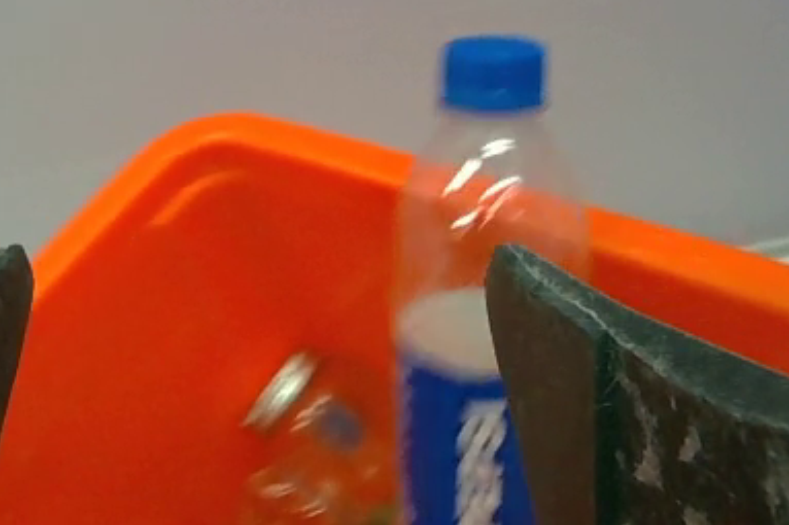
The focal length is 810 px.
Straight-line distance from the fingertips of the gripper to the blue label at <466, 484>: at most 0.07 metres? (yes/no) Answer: no
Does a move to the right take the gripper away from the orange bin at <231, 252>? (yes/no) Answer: yes
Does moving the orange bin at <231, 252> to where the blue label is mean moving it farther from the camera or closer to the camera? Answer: closer
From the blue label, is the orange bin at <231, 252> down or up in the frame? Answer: up
